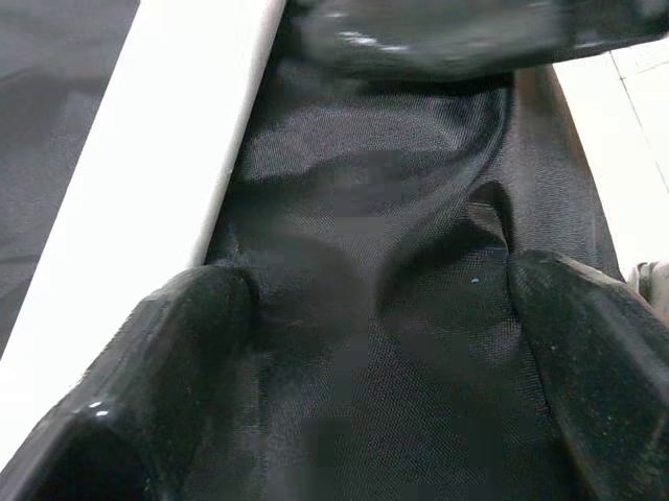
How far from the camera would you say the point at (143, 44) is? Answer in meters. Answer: Looks like 0.105 meters.
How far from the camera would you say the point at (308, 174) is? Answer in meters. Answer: Looks like 0.111 meters.
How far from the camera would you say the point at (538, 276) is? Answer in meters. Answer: Looks like 0.087 meters.
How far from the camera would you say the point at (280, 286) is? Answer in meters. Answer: Looks like 0.104 meters.
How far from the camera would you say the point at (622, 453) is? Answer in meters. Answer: Looks like 0.063 meters.
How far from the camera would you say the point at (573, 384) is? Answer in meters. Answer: Looks like 0.075 meters.
